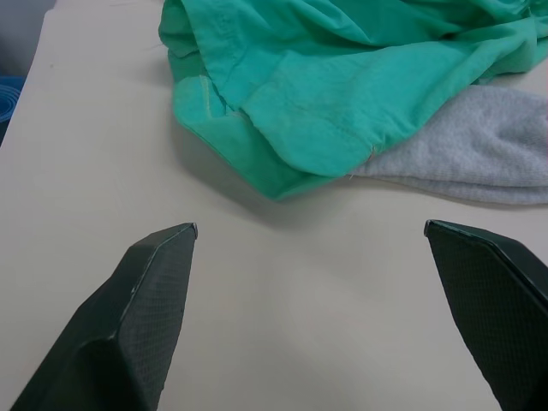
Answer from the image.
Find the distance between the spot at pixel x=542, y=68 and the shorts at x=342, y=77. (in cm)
Best guess: 14.5cm.

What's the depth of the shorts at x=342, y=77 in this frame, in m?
The camera is 0.231m from the shorts at x=342, y=77.

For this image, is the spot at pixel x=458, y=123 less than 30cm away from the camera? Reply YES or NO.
YES

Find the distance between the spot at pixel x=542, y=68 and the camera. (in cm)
23.8cm from the camera.

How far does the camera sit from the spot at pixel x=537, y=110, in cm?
Around 19.7cm.

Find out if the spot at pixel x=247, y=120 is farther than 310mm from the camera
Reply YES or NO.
NO

